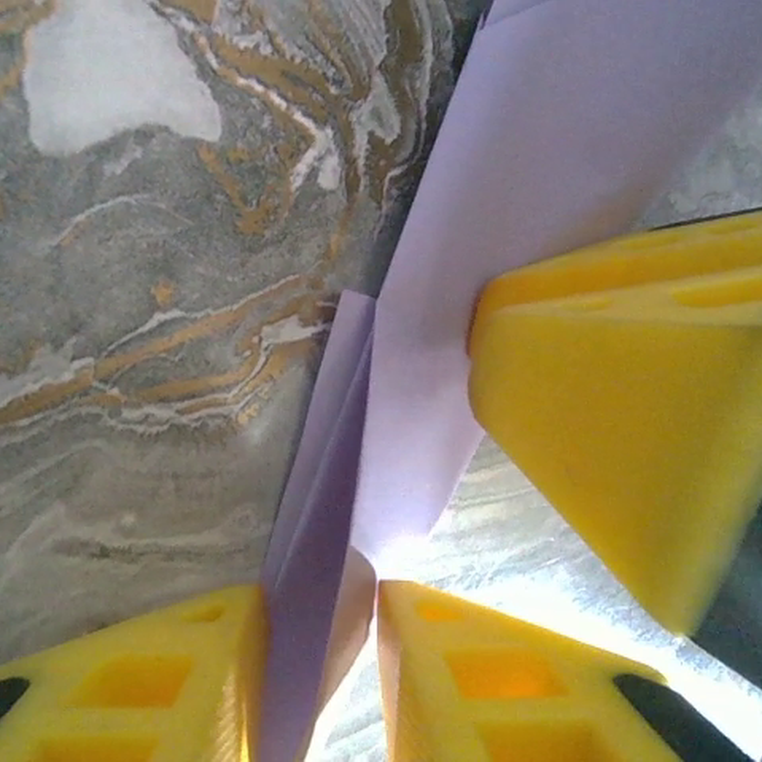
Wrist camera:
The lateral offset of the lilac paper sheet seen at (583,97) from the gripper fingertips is five centimetres right.
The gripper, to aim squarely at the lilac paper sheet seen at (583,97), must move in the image up.
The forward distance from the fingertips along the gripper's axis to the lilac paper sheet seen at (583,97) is five centimetres.
